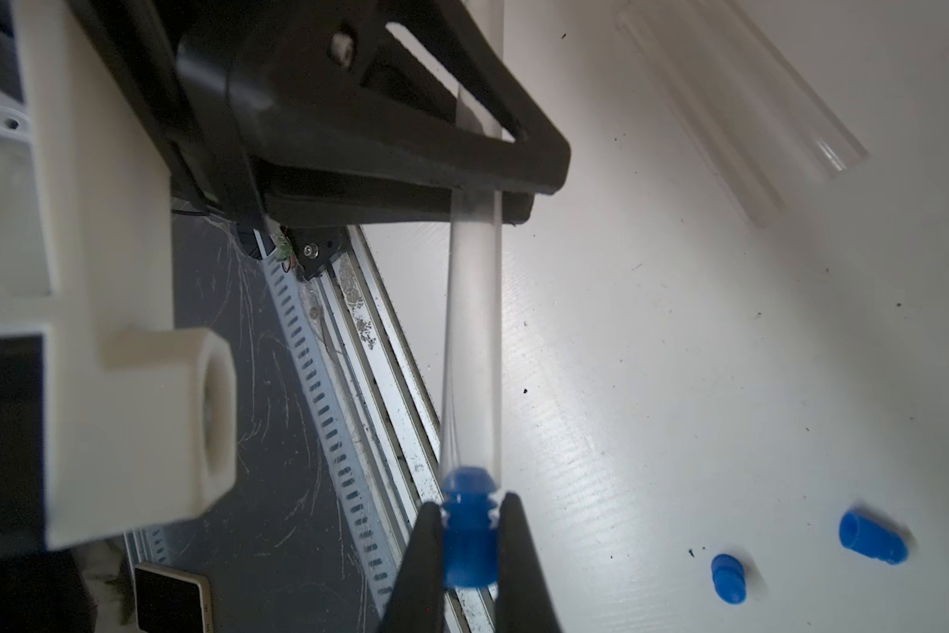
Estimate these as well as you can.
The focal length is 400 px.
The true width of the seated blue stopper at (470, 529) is one centimetre.
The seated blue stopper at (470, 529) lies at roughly eight centimetres from the camera.
